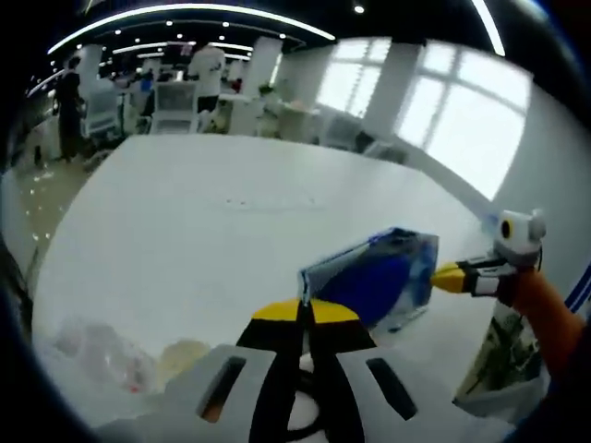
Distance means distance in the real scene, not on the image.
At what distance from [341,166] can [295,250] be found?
0.626 m

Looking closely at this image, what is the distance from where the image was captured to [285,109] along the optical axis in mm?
3150

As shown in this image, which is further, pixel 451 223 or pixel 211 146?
pixel 451 223

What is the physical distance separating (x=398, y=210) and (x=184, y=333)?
0.738 metres

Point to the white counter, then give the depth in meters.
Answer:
(185, 212), 0.365 meters

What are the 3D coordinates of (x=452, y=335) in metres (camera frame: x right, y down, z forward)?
(0.323, 0.258, 0.271)

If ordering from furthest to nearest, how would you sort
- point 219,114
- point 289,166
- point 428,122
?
point 219,114, point 428,122, point 289,166

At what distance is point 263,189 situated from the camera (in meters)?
0.525

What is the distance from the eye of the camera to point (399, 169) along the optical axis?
135.1 centimetres

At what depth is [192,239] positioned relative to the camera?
0.317 metres

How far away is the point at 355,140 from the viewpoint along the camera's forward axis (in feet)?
7.988

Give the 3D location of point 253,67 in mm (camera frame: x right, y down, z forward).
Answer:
(-1324, -3974, 4016)

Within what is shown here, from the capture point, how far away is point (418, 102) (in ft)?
6.622

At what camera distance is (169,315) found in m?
0.197

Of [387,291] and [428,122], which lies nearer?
[387,291]

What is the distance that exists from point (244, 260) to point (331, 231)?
0.221 metres

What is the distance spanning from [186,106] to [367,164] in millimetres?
1602

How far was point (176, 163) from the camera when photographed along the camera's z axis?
51.3 cm
